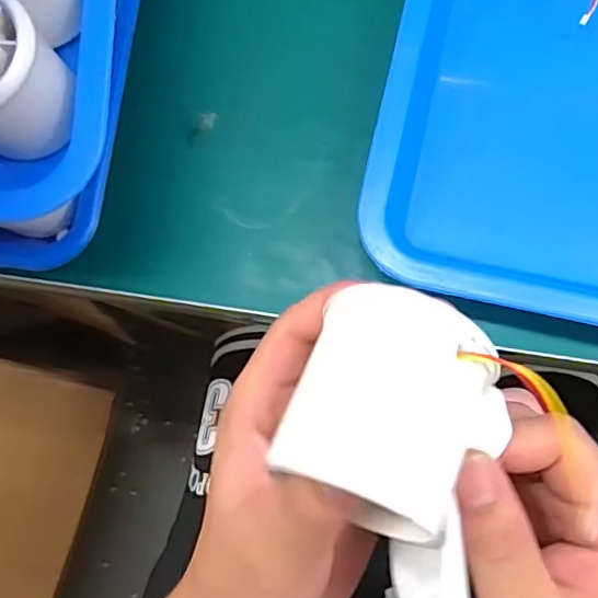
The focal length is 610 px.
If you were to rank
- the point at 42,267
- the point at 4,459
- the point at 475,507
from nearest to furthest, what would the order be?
the point at 475,507 → the point at 42,267 → the point at 4,459

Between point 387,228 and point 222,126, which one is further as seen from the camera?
point 222,126

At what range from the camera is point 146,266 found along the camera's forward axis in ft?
1.125

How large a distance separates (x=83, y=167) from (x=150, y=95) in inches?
4.20

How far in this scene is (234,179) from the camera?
1.143ft

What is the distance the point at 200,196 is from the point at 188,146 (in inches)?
1.23

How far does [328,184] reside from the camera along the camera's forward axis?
34.4cm

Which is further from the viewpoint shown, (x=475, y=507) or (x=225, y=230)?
(x=225, y=230)

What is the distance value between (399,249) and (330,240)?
5.2 cm

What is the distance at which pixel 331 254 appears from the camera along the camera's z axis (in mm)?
332

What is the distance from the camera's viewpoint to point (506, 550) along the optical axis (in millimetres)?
182

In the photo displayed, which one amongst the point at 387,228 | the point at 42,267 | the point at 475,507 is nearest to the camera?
the point at 475,507

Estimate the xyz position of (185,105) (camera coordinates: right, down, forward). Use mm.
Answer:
(-64, -111, 354)

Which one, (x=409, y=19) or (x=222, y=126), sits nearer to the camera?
(x=409, y=19)

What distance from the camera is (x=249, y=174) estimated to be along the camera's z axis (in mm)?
349

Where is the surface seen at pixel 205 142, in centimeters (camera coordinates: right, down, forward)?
(-5.2, -9.0, 35.2)

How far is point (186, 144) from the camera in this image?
1.150ft

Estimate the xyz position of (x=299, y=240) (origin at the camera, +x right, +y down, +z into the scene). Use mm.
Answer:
(1, -33, 338)

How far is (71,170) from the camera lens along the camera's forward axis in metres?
0.263

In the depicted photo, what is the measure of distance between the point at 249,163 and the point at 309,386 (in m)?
0.204

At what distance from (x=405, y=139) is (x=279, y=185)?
0.079 meters

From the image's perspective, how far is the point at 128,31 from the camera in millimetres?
338

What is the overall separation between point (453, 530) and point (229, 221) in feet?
0.700
